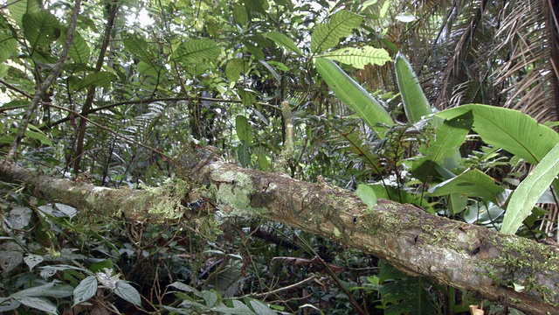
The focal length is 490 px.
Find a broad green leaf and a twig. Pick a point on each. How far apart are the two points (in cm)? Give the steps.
Broad green leaf: pixel (354, 96), depth ~ 223.0 cm
Twig: pixel (284, 288), depth ~ 206.0 cm
Difference in the image plane ~ 89.0 cm
Depth difference = 223.0 - 206.0 = 17.0 cm
Straight-line distance = sqrt(difference in the image plane**2 + depth difference**2) = sqrt(89.0**2 + 17.0**2) = 90.6 cm
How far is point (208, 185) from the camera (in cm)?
155.4
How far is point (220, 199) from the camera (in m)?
1.507
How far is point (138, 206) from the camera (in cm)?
165.0
